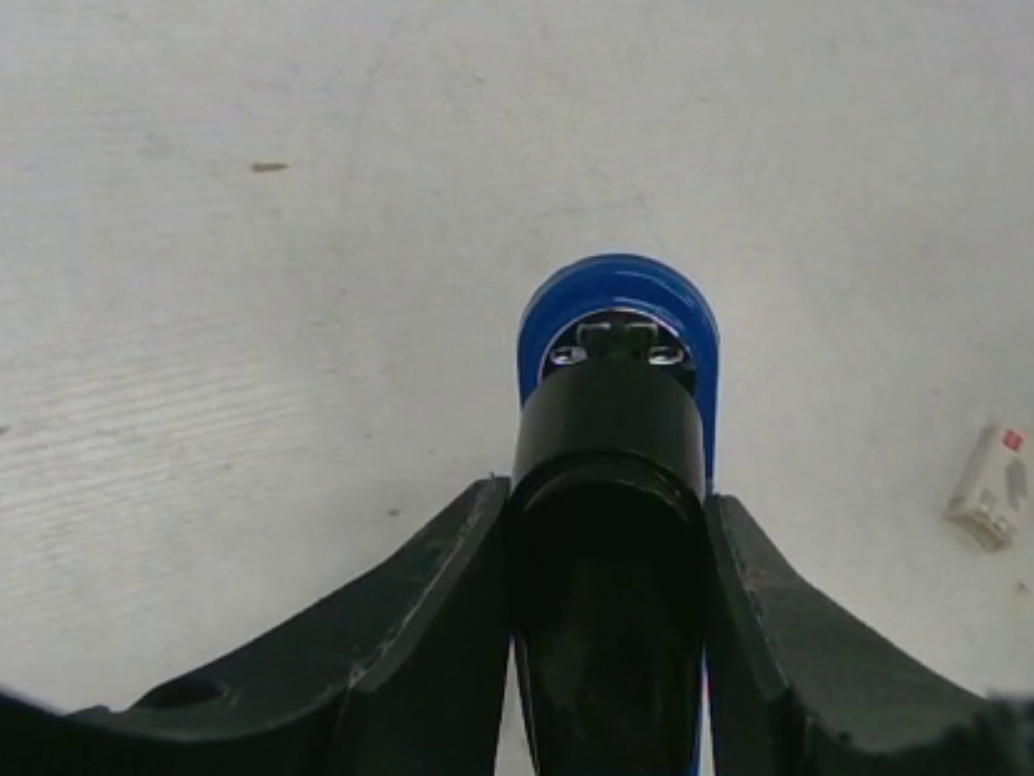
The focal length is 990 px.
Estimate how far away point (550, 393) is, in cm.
14.3
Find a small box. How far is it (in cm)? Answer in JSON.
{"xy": [1005, 475], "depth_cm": 44.7}
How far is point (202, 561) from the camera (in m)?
0.32
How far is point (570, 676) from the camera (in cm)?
13.3
